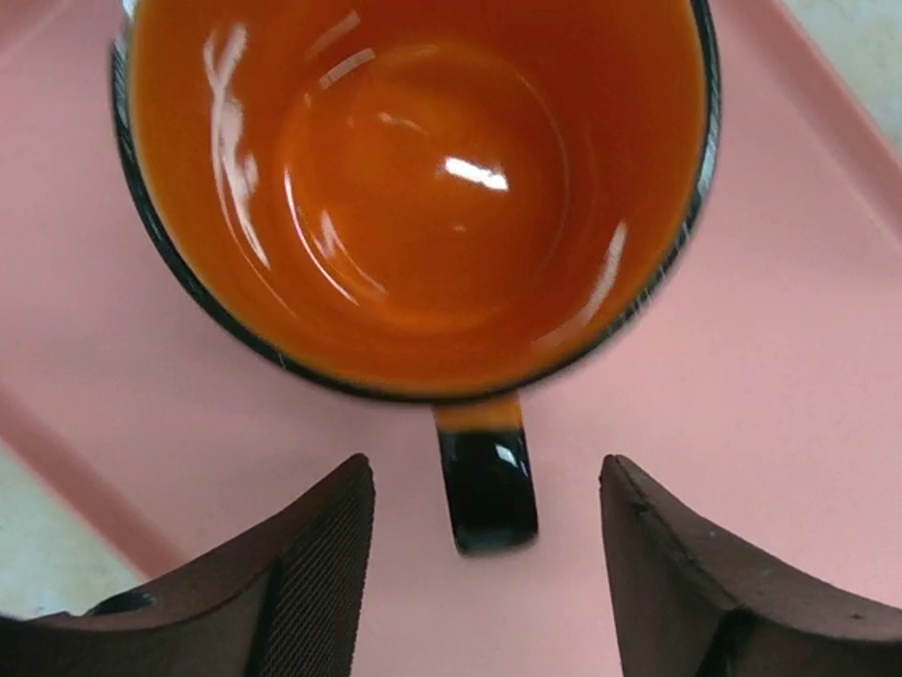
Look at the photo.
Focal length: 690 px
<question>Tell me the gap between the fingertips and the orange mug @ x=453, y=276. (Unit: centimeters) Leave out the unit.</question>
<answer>4.4</answer>
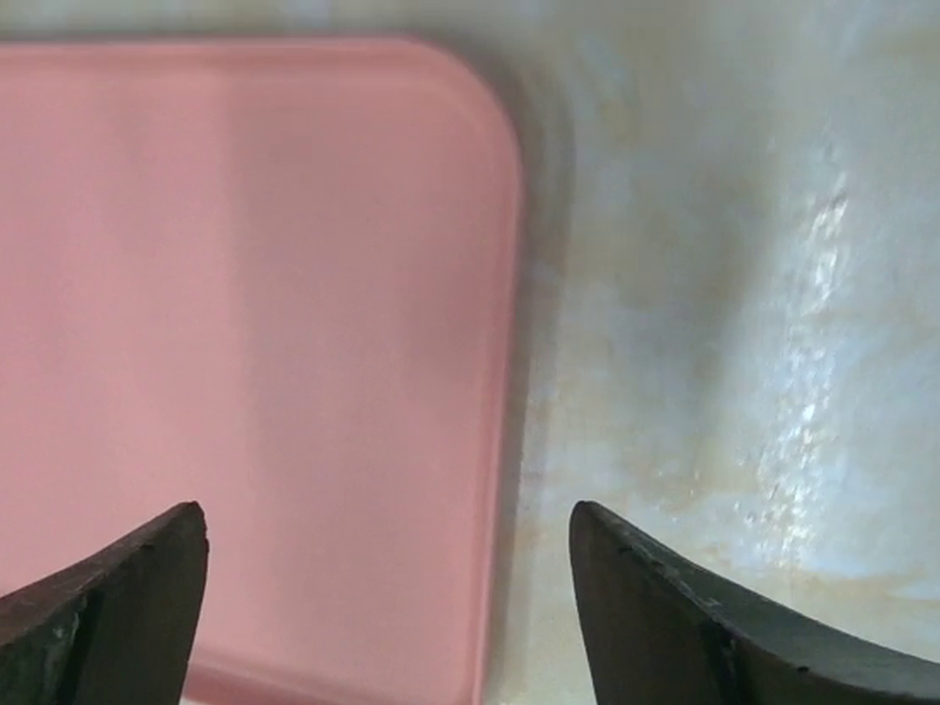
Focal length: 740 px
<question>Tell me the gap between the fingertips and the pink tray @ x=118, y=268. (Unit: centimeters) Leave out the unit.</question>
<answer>13.9</answer>
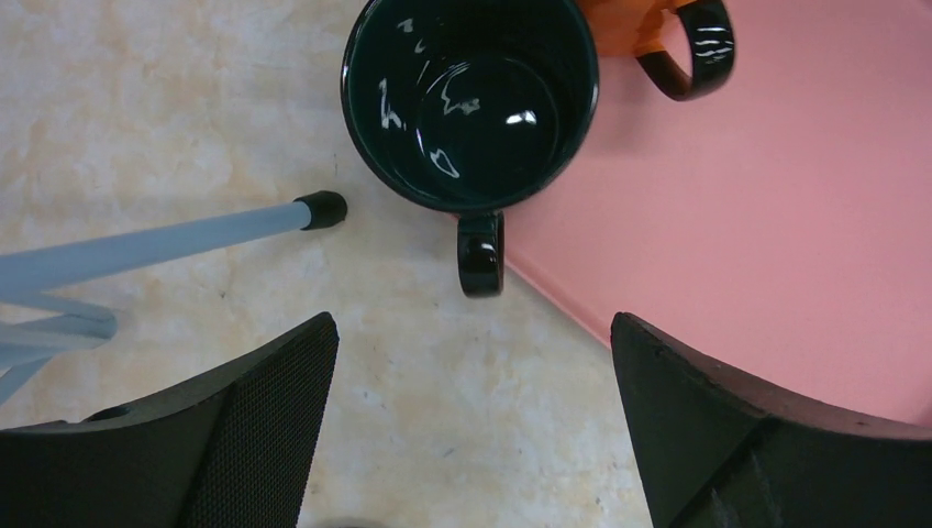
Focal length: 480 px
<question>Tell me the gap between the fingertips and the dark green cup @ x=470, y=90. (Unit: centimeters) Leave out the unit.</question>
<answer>10.7</answer>
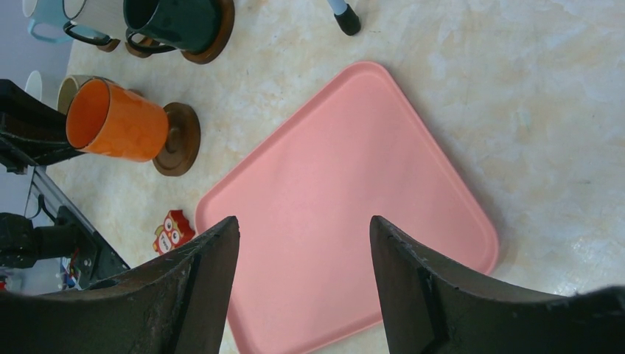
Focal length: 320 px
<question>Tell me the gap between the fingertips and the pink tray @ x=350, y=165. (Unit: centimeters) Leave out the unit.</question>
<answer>17.4</answer>
